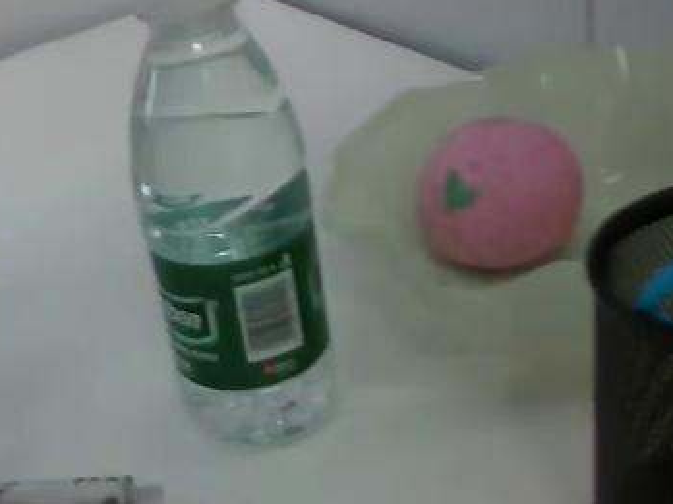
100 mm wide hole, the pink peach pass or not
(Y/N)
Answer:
Y
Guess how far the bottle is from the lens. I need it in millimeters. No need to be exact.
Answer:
approx. 378 mm
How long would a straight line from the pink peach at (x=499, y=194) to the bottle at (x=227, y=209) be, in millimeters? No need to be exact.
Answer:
approx. 147 mm
